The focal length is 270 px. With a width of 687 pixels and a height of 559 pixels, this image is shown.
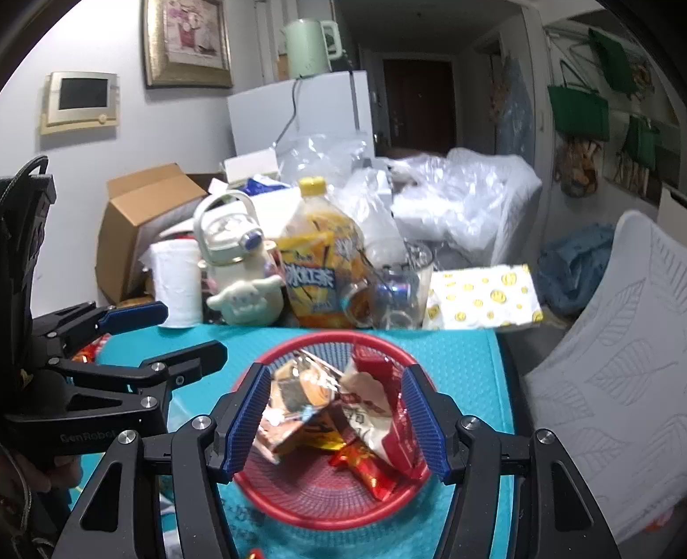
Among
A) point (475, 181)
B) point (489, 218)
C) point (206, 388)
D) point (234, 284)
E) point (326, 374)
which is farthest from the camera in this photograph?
point (475, 181)

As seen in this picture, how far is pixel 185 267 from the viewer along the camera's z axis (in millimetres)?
349

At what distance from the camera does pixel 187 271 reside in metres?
0.350

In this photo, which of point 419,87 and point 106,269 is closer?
point 106,269

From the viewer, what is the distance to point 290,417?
18.9 centimetres

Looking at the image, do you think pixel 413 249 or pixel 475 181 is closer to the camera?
pixel 413 249

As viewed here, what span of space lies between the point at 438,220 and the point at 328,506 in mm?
496

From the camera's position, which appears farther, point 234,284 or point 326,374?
point 234,284

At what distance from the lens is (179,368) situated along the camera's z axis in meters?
0.108

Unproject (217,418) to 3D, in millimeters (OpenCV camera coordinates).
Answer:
(-41, 45, 74)

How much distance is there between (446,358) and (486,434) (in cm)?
22.7

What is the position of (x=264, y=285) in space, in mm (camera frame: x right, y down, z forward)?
(-97, 6, 327)

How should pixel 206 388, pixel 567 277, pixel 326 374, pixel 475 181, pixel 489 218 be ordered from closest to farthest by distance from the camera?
pixel 326 374
pixel 206 388
pixel 489 218
pixel 475 181
pixel 567 277

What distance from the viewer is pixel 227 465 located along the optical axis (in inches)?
2.29

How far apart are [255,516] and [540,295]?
1.717 m

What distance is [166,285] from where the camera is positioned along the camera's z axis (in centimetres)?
33.9

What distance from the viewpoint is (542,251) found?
4.606ft

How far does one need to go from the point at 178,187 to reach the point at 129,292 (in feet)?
0.821

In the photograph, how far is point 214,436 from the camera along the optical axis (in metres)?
0.066

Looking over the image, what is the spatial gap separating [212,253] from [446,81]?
3808 mm

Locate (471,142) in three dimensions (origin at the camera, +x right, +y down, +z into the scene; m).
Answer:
(1.570, -1.705, 2.789)

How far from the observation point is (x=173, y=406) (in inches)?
9.83

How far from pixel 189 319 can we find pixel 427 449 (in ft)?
1.234
